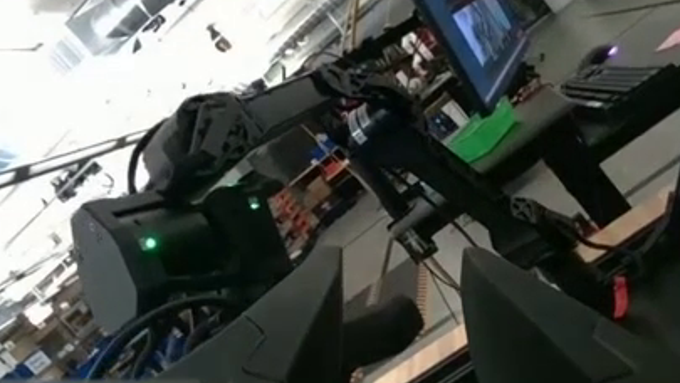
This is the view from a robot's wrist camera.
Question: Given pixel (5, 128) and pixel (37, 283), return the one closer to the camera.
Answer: Pixel (5, 128).

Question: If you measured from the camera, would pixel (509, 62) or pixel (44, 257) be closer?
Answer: Pixel (509, 62).

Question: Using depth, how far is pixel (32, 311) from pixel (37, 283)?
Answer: ~0.23 metres.

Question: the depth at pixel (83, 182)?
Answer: ~4.56 metres.

